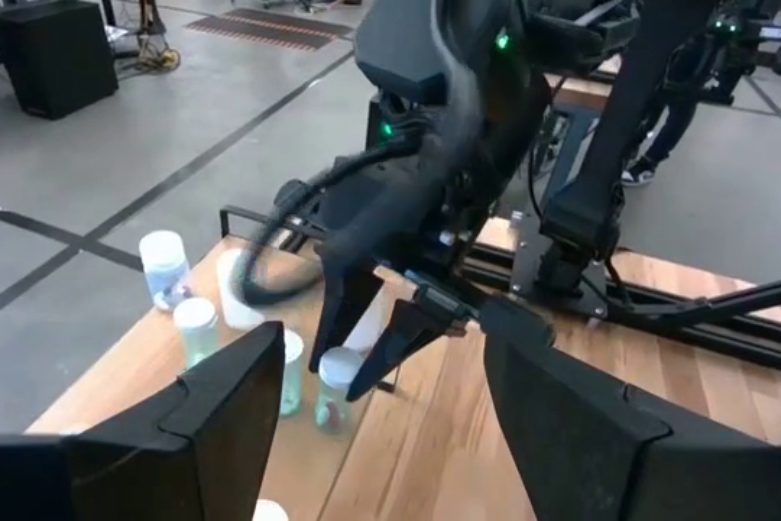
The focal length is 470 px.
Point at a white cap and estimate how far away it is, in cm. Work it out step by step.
Position in the image: (340, 362)
Endpoints: (329, 385), (347, 349)
Apparent size = sqrt((347 - 329)**2 + (385 - 349)**2) = 40 px
Real size ~ 2.5 cm
Distance from the camera = focal length * real size / apparent size = 470 * 2.5 / 40 = 29.4 cm
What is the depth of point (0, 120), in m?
2.872
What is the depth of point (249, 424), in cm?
7.8
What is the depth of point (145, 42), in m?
3.799
